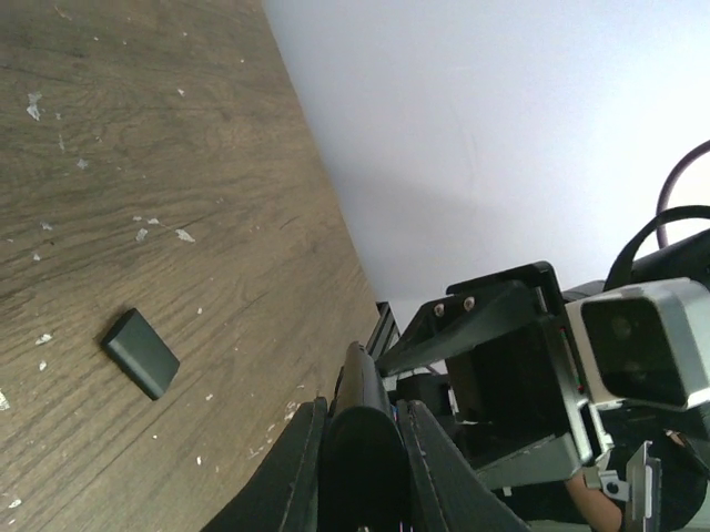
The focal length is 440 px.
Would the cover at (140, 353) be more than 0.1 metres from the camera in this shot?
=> yes
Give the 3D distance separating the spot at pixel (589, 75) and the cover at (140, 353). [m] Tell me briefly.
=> About 0.731 metres.
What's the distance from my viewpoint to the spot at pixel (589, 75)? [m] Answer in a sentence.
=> The camera is 0.675 metres from the spot at pixel (589, 75).
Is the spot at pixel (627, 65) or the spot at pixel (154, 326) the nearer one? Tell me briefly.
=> Going with the spot at pixel (154, 326).
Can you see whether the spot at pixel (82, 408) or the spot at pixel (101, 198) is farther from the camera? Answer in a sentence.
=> The spot at pixel (101, 198) sits farther back.
